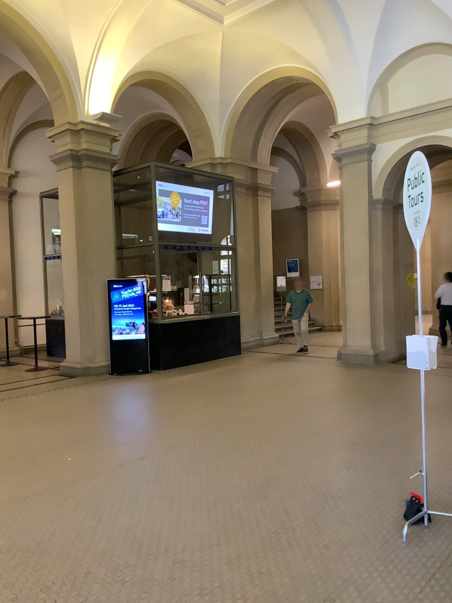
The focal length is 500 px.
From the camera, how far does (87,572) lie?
9.51 feet

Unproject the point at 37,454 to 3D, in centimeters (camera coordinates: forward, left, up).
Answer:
(485, 182, -155)

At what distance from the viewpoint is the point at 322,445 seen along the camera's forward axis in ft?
16.1

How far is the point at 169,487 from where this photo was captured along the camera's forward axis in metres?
4.04

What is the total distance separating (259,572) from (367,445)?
228 centimetres

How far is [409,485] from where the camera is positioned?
3.86 m

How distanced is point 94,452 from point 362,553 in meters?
2.86

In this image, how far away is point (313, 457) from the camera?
4.61 metres

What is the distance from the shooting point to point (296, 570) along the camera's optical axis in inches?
113

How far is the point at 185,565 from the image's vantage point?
2.95 m

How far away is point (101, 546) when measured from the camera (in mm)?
3170

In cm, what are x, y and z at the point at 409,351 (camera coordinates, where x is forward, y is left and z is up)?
(326, -120, -37)

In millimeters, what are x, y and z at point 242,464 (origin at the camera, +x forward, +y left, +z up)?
(4520, -158, -1526)

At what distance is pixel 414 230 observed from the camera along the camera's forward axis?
339cm
